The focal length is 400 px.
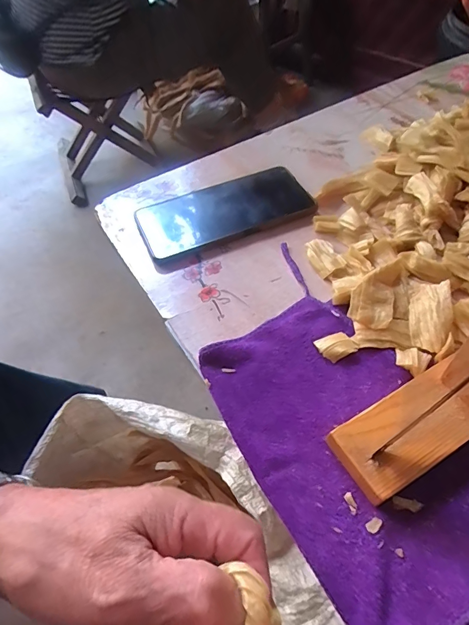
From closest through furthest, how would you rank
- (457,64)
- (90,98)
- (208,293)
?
(208,293)
(457,64)
(90,98)

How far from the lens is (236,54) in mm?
1105

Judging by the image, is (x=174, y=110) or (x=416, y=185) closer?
(x=416, y=185)

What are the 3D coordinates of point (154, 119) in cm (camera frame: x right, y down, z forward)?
(-25.7, -61.6, 128.0)

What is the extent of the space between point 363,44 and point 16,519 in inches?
66.95

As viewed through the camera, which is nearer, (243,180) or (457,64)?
(243,180)

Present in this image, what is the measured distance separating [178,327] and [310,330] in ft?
0.34

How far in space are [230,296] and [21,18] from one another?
102.1 cm

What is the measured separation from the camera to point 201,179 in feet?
1.47

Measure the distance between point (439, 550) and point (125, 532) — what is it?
0.554 feet

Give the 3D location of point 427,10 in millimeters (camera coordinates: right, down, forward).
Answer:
(582, -912, 1209)

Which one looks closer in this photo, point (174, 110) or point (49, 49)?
point (49, 49)

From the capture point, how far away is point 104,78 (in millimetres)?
942

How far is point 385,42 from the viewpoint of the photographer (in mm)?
1346

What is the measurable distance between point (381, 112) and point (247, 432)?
0.45 metres

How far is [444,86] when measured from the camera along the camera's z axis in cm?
53.0

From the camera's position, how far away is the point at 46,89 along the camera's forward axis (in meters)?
0.95

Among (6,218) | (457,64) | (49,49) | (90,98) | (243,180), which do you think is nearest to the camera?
(243,180)

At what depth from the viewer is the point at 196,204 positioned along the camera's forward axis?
396 mm

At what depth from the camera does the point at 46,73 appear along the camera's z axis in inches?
34.73

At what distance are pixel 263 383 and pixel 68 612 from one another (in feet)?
0.55

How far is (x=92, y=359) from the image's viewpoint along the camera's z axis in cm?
88.2

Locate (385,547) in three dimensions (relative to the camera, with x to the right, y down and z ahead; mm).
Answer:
(82, 128, 218)
